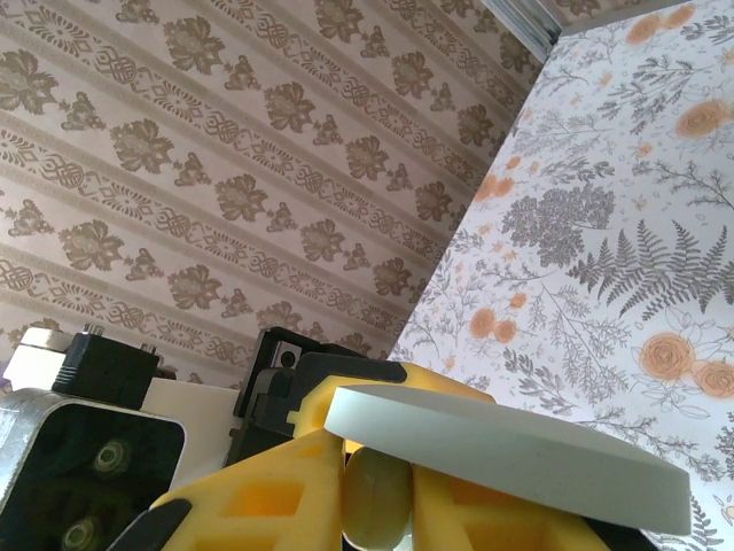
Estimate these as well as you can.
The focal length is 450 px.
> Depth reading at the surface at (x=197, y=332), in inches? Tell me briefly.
The depth at the surface at (x=197, y=332) is 25.4 in.
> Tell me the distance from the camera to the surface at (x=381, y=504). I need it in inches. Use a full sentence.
In camera coordinates, the surface at (x=381, y=504) has a depth of 3.1 in.
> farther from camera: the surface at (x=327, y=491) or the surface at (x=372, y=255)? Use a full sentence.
In terms of distance to the camera, between the surface at (x=327, y=491) and the surface at (x=372, y=255) the larger belongs to the surface at (x=372, y=255).
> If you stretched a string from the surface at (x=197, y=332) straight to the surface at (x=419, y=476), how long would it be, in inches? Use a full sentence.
The real-world distance between the surface at (x=197, y=332) and the surface at (x=419, y=476) is approximately 24.9 in.
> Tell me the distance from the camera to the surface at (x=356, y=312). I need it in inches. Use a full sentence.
The camera is separated from the surface at (x=356, y=312) by 29.0 in.
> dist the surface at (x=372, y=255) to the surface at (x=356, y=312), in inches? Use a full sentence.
Going straight from the surface at (x=372, y=255) to the surface at (x=356, y=312) covers 3.9 in.
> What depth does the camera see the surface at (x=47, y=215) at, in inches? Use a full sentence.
Seen from the camera, the surface at (x=47, y=215) lies at a depth of 21.2 in.
